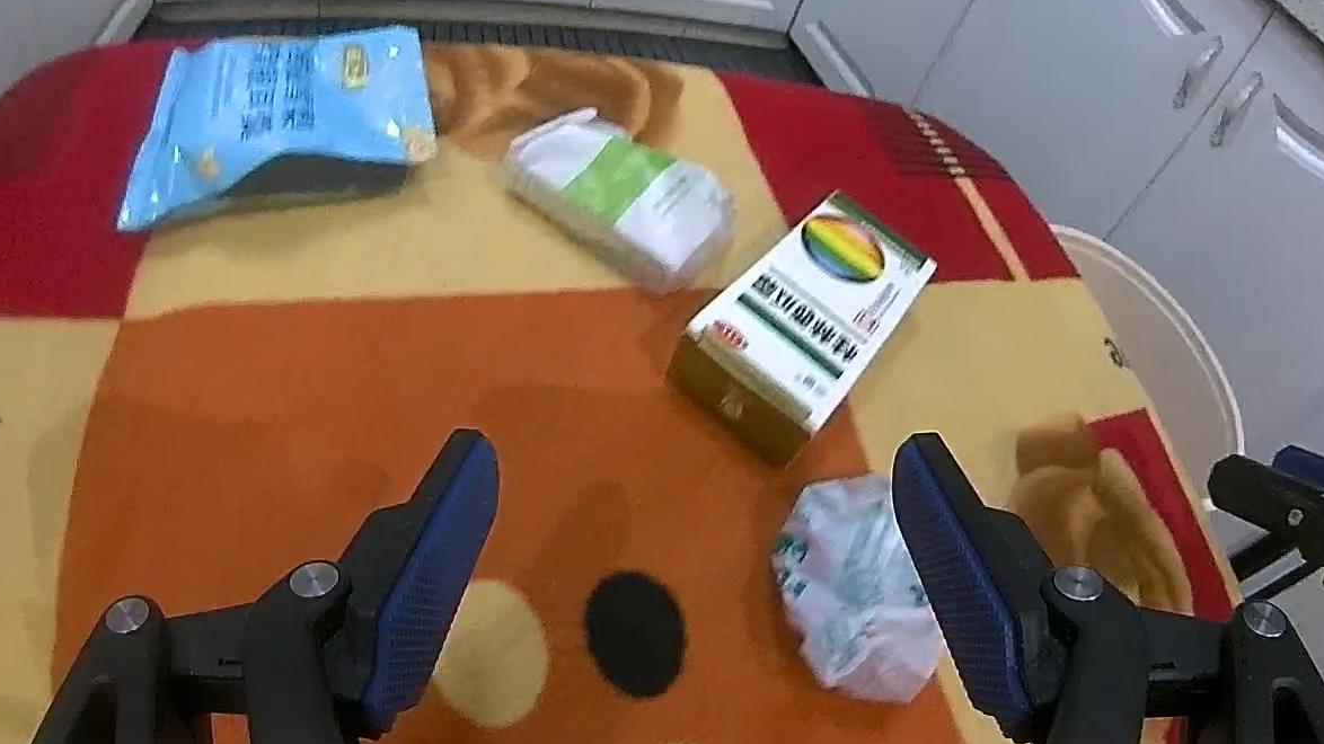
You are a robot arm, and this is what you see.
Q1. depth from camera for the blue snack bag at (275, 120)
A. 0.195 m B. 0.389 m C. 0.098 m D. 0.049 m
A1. A

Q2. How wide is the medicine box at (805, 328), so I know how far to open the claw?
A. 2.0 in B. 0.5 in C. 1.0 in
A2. A

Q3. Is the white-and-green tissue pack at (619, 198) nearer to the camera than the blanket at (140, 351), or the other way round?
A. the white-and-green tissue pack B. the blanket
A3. B

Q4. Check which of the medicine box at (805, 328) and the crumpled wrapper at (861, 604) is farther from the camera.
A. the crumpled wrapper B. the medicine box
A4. B

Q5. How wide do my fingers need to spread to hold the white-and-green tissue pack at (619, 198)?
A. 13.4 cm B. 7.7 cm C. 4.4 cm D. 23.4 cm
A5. C

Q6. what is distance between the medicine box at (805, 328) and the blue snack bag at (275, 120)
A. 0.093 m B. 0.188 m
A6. B

